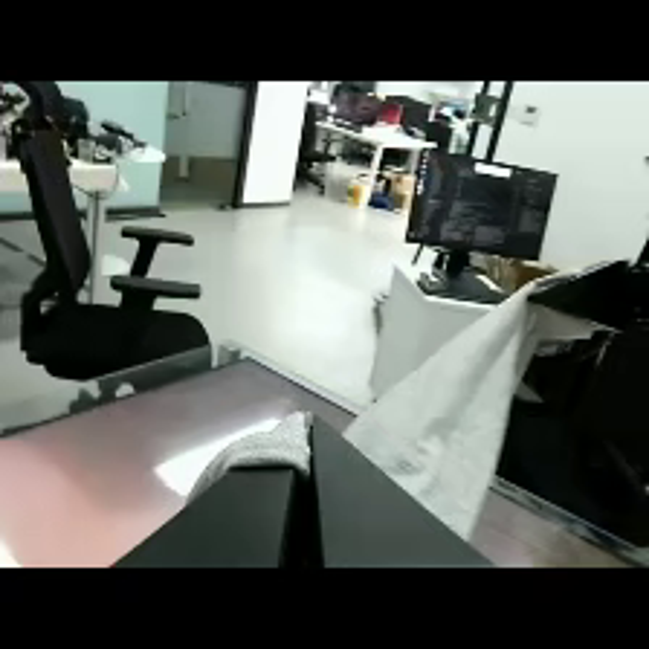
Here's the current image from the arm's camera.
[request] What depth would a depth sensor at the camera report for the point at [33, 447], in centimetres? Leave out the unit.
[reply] 110.4
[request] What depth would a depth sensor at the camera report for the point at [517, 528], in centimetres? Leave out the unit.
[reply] 118.7
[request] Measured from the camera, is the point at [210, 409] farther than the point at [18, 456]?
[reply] yes
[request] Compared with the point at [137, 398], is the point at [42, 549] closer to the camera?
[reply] yes
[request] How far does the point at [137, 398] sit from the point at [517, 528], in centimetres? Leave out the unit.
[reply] 72.2
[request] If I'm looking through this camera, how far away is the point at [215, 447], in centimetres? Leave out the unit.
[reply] 121.8
